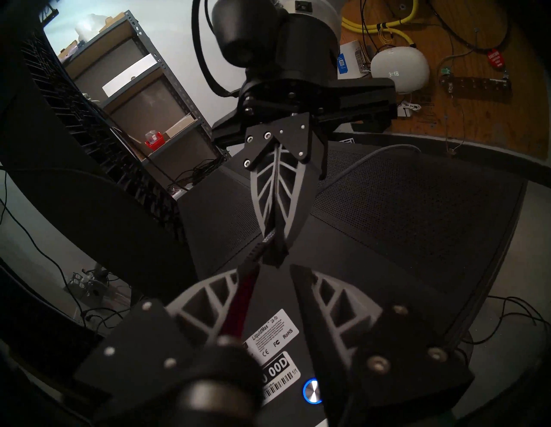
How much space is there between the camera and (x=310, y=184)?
0.133 meters

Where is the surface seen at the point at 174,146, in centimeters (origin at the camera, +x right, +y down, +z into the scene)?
(-72.4, -48.2, 147.1)

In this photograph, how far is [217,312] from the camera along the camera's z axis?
0.077 metres

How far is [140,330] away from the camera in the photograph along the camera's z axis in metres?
0.062

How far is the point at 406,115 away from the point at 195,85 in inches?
54.96

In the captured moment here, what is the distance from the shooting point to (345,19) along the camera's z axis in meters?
0.902

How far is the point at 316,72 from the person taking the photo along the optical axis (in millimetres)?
128

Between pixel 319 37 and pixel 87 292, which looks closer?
pixel 319 37

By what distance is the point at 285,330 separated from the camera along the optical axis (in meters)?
0.177

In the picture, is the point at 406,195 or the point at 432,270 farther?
the point at 406,195

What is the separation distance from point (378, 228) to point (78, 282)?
54.93 inches

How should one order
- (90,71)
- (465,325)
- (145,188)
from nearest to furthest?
1. (465,325)
2. (145,188)
3. (90,71)

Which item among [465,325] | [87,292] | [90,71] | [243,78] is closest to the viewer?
[465,325]

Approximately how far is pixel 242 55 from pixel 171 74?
1.332 metres

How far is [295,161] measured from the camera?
0.452 ft

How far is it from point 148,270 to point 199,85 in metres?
1.475

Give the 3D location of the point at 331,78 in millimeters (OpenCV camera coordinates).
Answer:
(40, -94, 139)

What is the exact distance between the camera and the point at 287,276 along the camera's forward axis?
220mm

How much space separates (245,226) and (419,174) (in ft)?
0.807

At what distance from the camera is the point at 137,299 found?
3.243ft

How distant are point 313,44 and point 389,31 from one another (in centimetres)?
109.9

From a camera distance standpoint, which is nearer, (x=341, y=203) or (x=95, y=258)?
(x=341, y=203)

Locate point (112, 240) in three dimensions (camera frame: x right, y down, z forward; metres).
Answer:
(-0.293, 0.051, 0.345)
